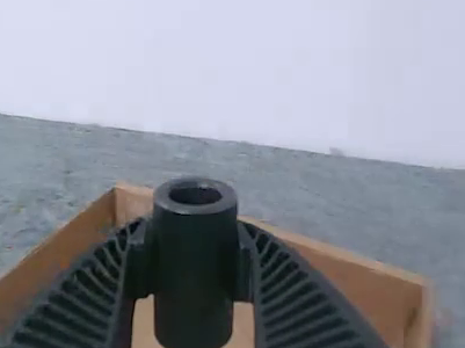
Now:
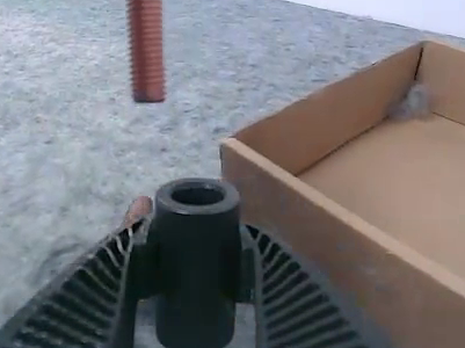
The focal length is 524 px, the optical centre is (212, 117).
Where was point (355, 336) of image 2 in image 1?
on the gripper
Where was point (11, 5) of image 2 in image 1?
out of view
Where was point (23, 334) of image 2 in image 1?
on the gripper
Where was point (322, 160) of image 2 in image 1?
out of view
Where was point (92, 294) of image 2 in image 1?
on the gripper
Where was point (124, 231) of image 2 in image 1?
on the gripper
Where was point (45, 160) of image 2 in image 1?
out of view
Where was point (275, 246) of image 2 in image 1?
on the gripper
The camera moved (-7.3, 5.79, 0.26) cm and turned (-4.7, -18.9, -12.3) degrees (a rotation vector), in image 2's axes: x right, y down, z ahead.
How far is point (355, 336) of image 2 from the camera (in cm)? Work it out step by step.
Same point in image 1: it moves with the camera, so can't triangulate
Depth ≈ 8.6 cm
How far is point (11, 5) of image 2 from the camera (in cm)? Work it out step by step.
Same point in image 1: out of view, so can't triangulate
Depth ≈ 48.4 cm
